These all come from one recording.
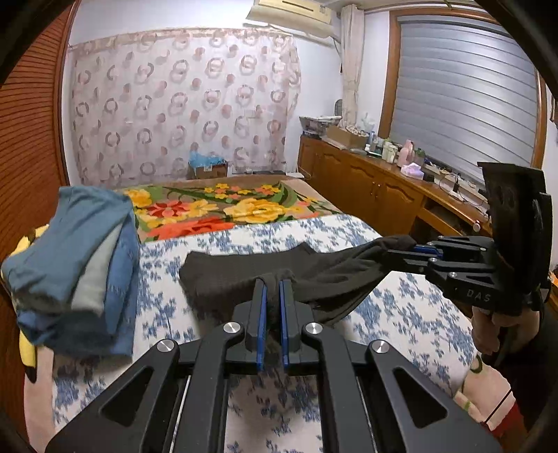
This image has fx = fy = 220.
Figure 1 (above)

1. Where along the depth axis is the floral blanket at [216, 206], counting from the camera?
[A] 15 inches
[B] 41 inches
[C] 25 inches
B
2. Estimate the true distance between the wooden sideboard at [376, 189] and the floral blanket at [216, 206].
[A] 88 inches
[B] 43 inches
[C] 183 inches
B
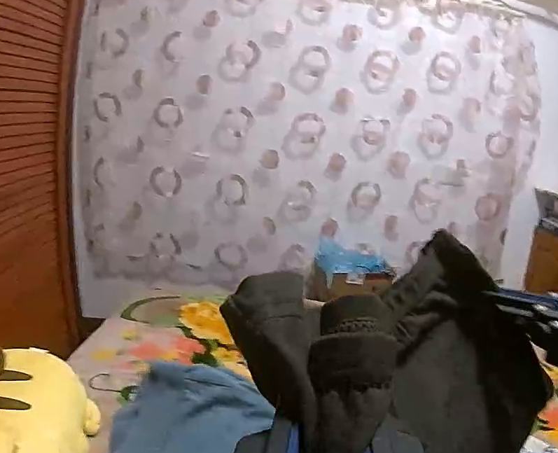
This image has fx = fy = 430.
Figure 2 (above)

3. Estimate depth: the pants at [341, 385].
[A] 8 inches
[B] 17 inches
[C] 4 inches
C
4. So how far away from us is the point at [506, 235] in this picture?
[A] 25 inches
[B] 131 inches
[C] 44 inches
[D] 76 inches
D
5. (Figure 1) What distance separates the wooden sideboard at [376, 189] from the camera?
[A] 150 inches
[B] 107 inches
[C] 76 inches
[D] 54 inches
D
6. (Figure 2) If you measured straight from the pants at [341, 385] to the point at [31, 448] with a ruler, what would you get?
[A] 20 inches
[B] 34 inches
A
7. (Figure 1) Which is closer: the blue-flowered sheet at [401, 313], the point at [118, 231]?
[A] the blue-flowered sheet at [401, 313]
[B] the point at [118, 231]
B
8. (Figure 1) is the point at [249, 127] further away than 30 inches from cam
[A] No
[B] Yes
B
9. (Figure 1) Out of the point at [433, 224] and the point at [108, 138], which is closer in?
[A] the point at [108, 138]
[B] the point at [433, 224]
B
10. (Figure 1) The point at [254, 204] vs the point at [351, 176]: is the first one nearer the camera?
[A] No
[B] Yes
B
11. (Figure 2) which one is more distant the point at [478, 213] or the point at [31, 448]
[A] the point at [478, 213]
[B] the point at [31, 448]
A
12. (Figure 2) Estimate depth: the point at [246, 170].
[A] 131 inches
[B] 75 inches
B
